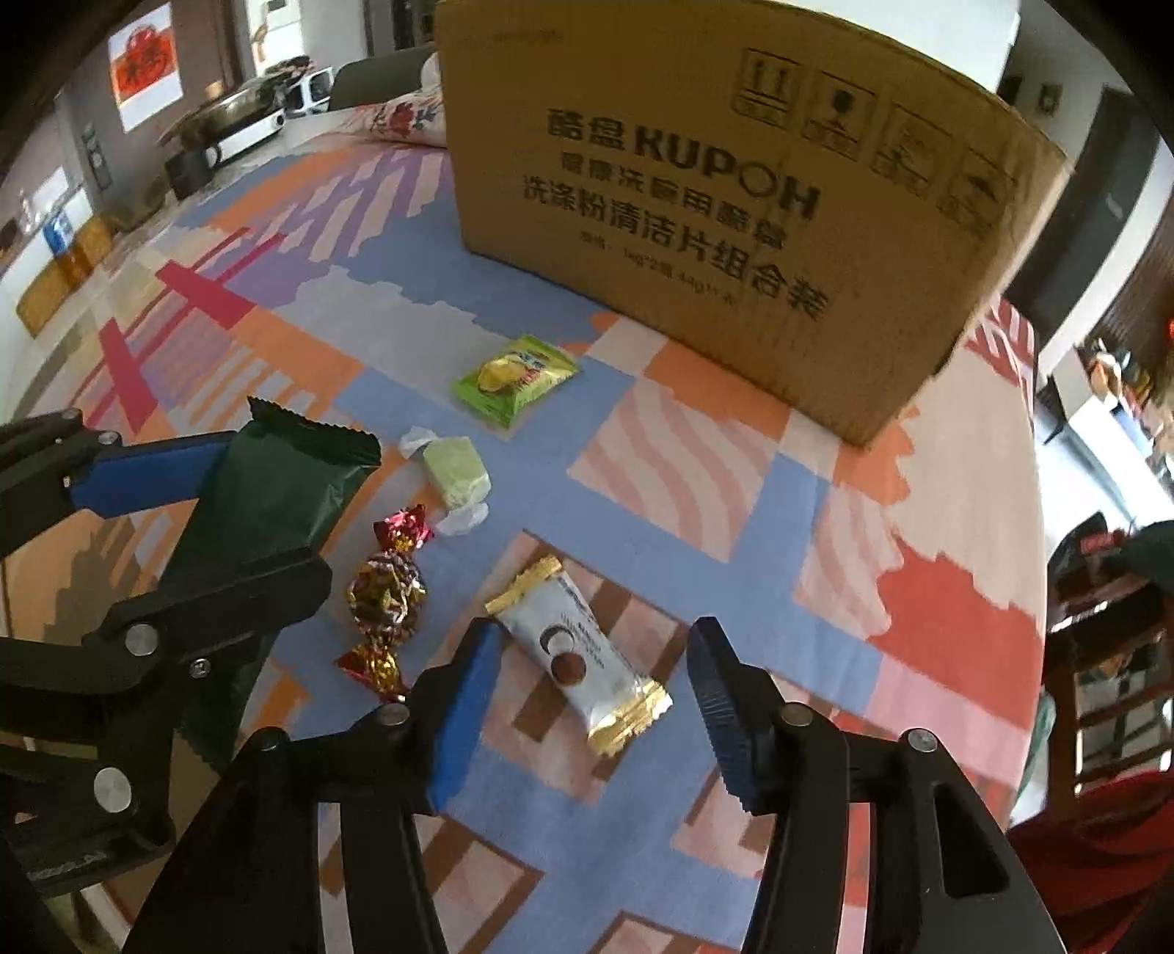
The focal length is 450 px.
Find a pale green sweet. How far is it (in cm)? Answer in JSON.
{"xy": [454, 465], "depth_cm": 14.3}
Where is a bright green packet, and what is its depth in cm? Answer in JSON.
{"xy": [532, 365], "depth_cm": 16.1}
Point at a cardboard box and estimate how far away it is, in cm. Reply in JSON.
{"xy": [764, 180], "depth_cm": 10.5}
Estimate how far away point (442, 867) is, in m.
0.094
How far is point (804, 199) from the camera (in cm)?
10.2
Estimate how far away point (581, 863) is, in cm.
9.8
